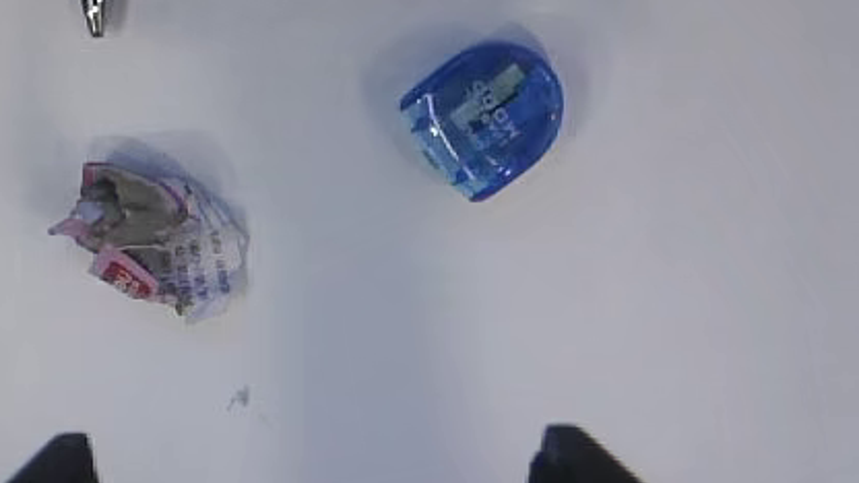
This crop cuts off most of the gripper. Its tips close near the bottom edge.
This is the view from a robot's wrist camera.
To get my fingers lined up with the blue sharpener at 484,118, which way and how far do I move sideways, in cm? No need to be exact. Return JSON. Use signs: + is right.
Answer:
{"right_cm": 5}
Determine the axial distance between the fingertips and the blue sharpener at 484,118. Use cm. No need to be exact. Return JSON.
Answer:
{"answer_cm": 16}
